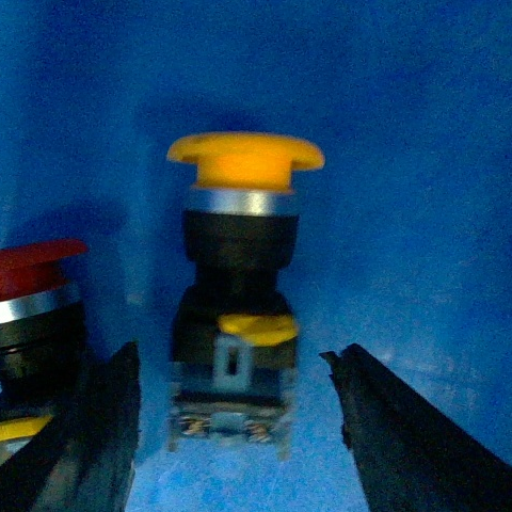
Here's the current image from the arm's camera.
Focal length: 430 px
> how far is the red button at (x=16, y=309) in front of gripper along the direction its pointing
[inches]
0.5 inches
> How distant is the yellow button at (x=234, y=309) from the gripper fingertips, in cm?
1.2 centimeters
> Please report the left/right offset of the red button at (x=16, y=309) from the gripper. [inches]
left by 2.3 inches
